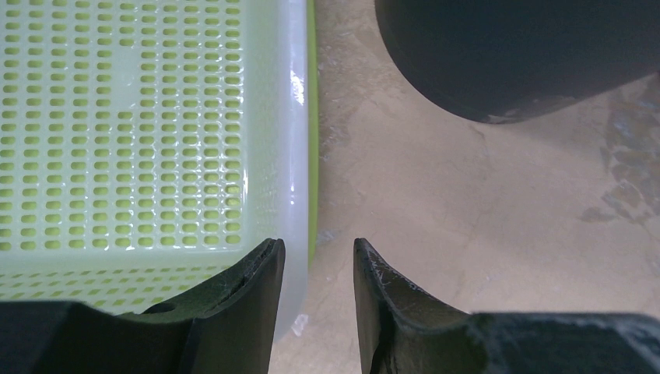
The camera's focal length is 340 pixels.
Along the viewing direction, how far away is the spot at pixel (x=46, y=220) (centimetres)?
About 24.1 cm.
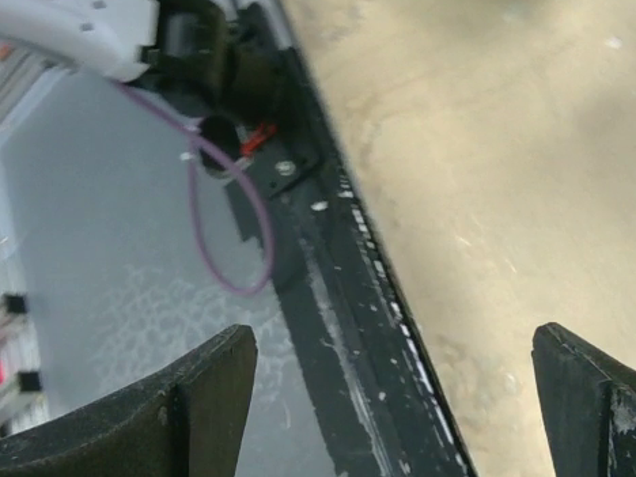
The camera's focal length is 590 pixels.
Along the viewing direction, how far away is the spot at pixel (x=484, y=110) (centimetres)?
About 44.4 cm.
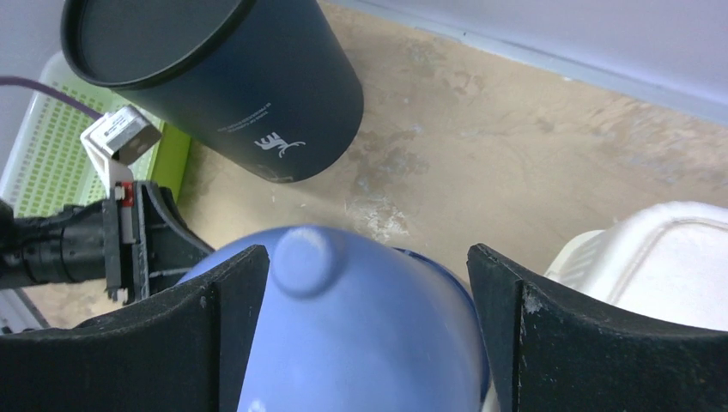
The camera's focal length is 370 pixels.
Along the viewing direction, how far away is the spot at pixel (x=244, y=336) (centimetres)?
About 12.1 cm.
